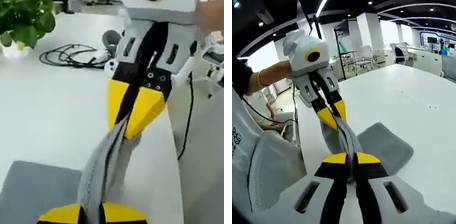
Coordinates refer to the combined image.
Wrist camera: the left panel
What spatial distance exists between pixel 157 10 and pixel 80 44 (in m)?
0.703

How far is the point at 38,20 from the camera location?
528 millimetres

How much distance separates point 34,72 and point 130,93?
49.2cm

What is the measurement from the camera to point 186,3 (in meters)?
0.130

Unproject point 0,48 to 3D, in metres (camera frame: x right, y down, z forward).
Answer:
(-0.479, -0.288, 0.630)

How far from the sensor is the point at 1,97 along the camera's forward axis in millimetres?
435

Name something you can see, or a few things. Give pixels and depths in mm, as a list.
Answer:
- grey towel [42,199]: 250 mm

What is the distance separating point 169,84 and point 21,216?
279mm

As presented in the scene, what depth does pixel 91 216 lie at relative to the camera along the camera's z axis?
0.327 ft

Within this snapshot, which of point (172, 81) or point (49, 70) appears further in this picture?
point (49, 70)

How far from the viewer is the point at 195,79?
254.8cm

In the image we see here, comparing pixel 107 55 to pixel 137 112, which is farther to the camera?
pixel 107 55

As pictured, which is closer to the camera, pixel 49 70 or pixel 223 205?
pixel 223 205

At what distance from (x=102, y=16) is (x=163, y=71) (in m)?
1.567

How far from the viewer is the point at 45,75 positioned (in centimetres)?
54.9

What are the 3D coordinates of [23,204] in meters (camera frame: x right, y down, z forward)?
(-0.144, 0.150, 0.236)

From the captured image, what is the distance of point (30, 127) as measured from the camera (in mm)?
370

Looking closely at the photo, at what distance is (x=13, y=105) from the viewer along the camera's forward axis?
419 mm
